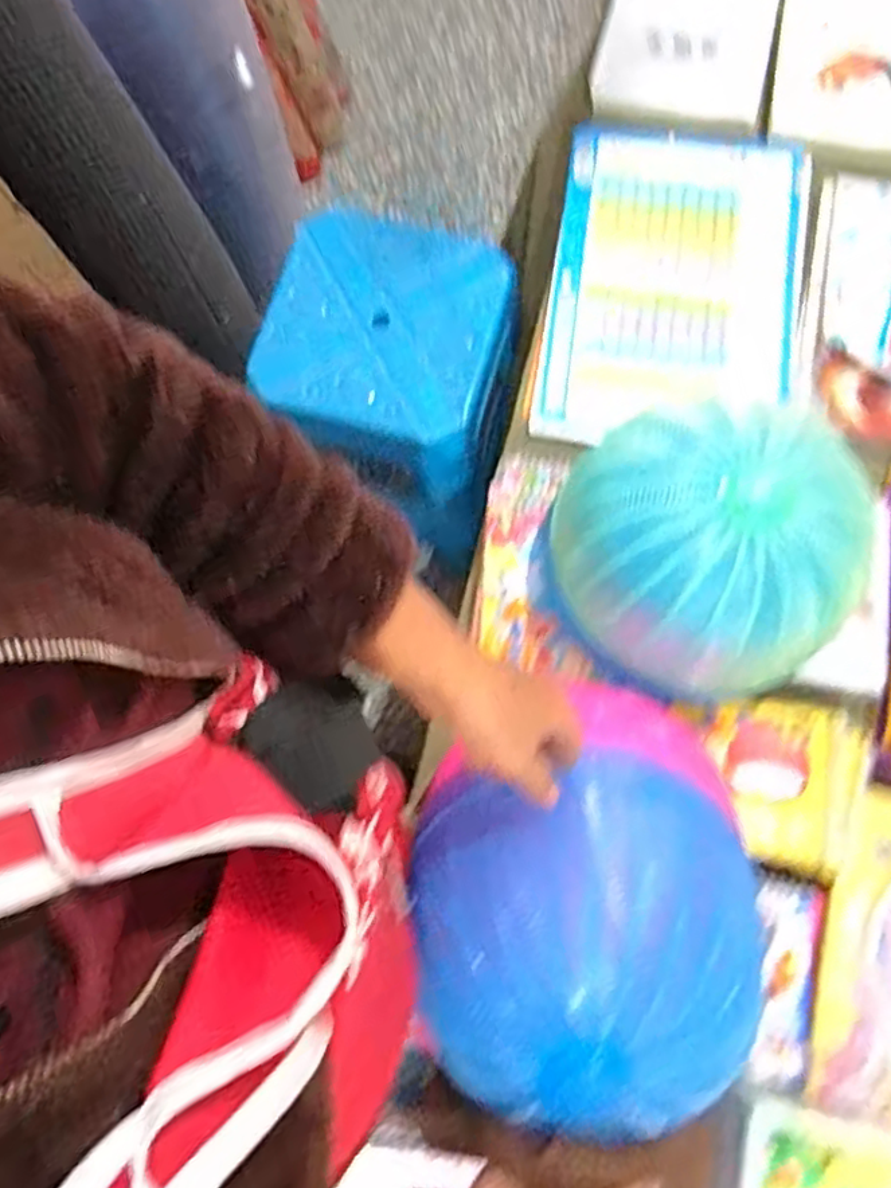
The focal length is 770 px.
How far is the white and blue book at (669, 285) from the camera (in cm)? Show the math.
Edges: (591, 123), (591, 444)
Real size ≈ 34.5 cm
Size in pixels = 444 − 123 = 321 px
Distance = focal length × real size / size in pixels = 770 × 34.5 / 321 = 82.8 cm
